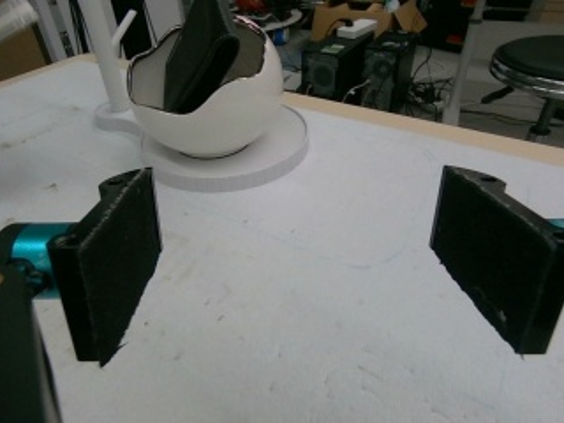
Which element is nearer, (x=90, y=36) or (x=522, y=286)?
(x=522, y=286)

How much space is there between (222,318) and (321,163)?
0.184m

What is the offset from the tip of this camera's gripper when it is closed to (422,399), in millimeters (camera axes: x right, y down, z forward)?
(64, 85, 77)

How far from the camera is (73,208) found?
0.311 m

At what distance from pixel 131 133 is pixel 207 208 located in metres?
0.170

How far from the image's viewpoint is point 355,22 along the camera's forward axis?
1.757 m

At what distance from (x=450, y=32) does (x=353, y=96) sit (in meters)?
1.378

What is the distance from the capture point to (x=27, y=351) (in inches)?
1.98

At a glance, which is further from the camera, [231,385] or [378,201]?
[378,201]

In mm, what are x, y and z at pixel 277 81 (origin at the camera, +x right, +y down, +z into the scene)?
(-4, -106, 313)

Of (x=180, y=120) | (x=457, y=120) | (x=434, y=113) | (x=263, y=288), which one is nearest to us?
(x=263, y=288)

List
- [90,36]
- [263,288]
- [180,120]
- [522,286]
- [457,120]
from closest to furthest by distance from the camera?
[522,286] → [263,288] → [180,120] → [90,36] → [457,120]

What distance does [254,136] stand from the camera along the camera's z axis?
0.326 m

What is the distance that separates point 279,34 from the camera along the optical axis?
2.884m

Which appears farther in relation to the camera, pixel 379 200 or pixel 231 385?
pixel 379 200

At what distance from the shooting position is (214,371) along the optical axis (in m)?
0.201

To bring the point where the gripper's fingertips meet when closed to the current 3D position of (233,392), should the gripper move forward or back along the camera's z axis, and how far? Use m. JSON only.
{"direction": "forward", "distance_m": 0.080}

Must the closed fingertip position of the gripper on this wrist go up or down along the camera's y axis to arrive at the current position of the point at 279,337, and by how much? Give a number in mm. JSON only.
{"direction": "down", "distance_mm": 65}

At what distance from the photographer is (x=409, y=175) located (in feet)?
1.109

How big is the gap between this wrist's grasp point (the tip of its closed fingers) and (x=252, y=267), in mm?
151

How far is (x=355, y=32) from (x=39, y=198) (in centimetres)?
160.5

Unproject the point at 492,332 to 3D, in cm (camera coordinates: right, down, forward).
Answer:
(11.7, 6.7, 21.7)

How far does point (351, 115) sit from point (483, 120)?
5.350 feet

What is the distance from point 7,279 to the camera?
0.064m

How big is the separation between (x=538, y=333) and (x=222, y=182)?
26.6 centimetres

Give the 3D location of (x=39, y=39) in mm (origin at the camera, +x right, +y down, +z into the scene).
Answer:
(-1149, -816, 1753)

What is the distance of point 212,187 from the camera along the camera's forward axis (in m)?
0.323
